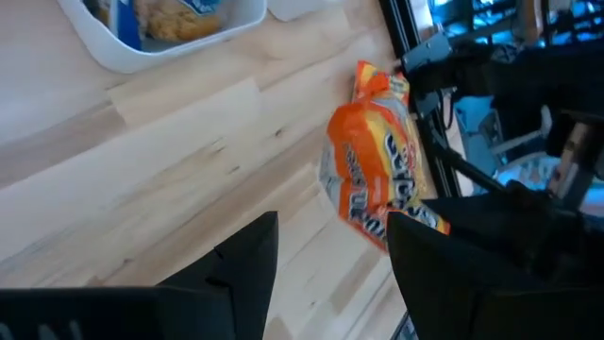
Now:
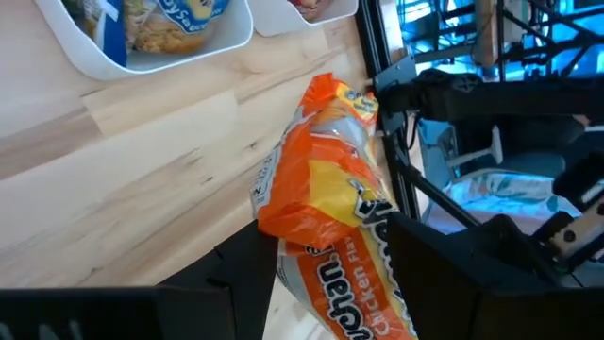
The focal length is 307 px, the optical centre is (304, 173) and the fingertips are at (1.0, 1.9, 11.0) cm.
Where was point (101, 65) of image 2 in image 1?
[120, 55]
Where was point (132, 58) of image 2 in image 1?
[148, 44]
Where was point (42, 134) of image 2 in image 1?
[71, 128]
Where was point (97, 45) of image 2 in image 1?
[112, 32]
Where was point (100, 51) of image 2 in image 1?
[116, 38]
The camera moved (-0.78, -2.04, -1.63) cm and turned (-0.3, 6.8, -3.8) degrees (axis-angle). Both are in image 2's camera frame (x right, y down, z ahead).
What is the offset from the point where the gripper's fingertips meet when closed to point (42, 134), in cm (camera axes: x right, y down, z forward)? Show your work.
In image 1: (71, 128)
Lens distortion: small
With the camera's turn undone = (71, 128) rotated by (0.3, -6.8, 3.8) degrees = (11, 103)
Disparity in x = 11 - 42 = -31 px
Pixels from centre = 11 - 304 = -293 px
Depth = (focal length * move right - pixels from centre * move ahead) / disparity = (307 * (-0.78) - (-293) * (-1.63)) / (-31) = (-239.46 - 477.59) / (-31) = -717.05 / (-31) = 23.1 cm
Right of the camera: about -20.0 cm
Down from the camera: about -3.0 cm
From the fingertips = (right, down, depth) - fingertips = (-20.0, -3.0, 23.1) - (1.0, 1.9, 11.0) = (-21.0, -4.9, 12.1) cm
Between the fingers? no
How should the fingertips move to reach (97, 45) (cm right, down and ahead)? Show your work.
In image 1: (112, 32)
Lens distortion: small
With the camera's turn undone = (112, 32) rotated by (0.3, -6.8, 3.8) degrees = (68, 3)
Disparity in y = 3 - 45 = -42 px
Pixels from centre = 3 - 173 = -170 px
Depth = (focal length * move down - pixels from centre * move ahead) / disparity = (307 * (-2.04) - (-170) * (-1.63)) / (-42) = (-626.28 - 277.1) / (-42) = -903.38 / (-42) = 21.5 cm
Right of the camera: about -14.7 cm
Down from the camera: about -9.1 cm
From the fingertips = (right, down, depth) - fingertips = (-14.7, -9.1, 21.5) - (1.0, 1.9, 11.0) = (-15.7, -11.0, 10.5) cm
Between the fingers? no
